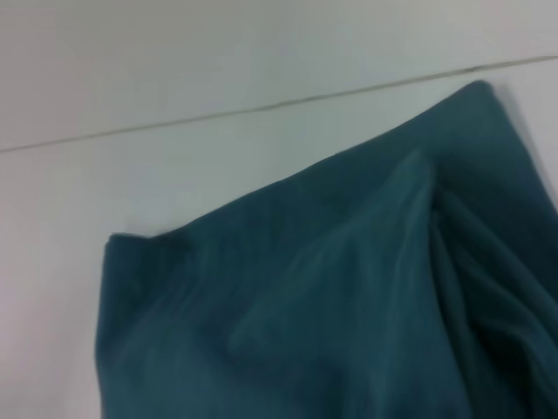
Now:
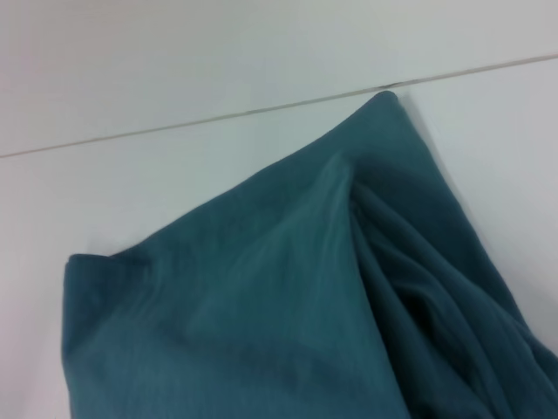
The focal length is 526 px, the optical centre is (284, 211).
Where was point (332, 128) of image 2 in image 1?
[411, 123]
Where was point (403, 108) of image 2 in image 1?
[499, 101]
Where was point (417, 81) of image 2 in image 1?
[515, 70]
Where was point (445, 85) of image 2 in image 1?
[551, 75]
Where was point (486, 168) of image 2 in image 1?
out of view
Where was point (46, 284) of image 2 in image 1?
[82, 286]
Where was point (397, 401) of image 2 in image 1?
out of view
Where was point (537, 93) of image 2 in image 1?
out of view
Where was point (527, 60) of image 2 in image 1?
out of view
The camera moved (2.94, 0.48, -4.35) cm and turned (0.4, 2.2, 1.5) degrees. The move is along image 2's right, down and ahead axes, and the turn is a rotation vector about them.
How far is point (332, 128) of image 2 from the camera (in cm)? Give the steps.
In image 1: (411, 123)
Lens distortion: small
With the camera's turn undone = (411, 123) rotated by (-0.4, -2.2, -1.5) degrees = (387, 124)
Disparity in x = 387 - 332 = 55 px
Pixels from centre = 387 - 284 = 103 px
Depth = (focal length * move right - pixels from centre * move ahead) / disparity = (526 * 2.94 - 103 * (-4.35)) / 55 = (1546.44 - (-448.05)) / 55 = 1994.49 / 55 = 36.3 cm
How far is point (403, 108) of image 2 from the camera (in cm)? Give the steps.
In image 1: (499, 101)
Lens distortion: small
With the camera's turn undone = (499, 101) rotated by (-0.4, -2.2, -1.5) degrees = (473, 101)
Disparity in x = 473 - 403 = 70 px
Pixels from centre = 473 - 284 = 189 px
Depth = (focal length * move right - pixels from centre * move ahead) / disparity = (526 * 2.94 - 189 * (-4.35)) / 70 = (1546.44 - (-822.15)) / 70 = 2368.59 / 70 = 33.8 cm
